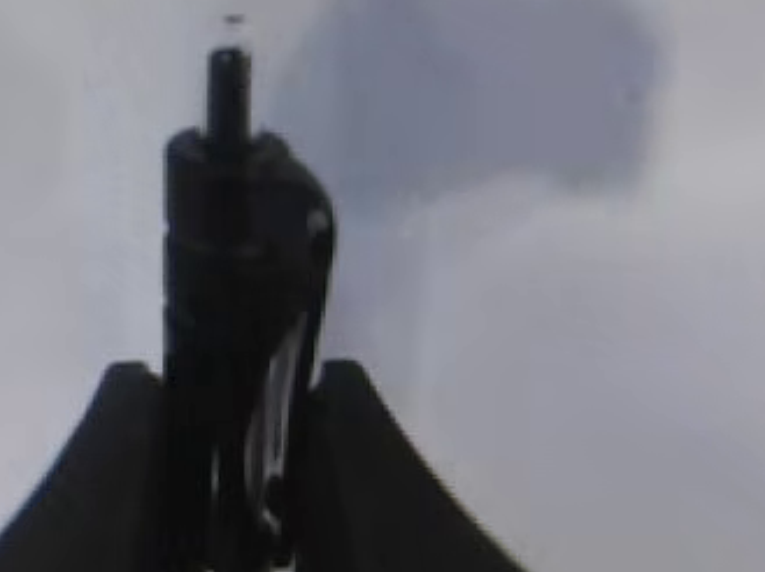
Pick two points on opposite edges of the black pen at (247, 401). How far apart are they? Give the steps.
True span ≈ 1.3 cm
Opposite edges: (164, 400), (306, 402)
Span in pixels = √((306 - 164)² + (402 - 400)²) = 142 px
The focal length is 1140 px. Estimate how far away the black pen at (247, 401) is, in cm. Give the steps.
Distance = focal length · true span / span in pixels = 1140 · 1.3 / 142 = 10.4 cm
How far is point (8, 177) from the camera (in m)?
0.143
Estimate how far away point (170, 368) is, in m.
0.107
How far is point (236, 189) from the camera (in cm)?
10.0
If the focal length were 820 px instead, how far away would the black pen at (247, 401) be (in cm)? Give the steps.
Distance = focal length · true span / span in pixels = 820 · 1.3 / 142 = 7.5 cm
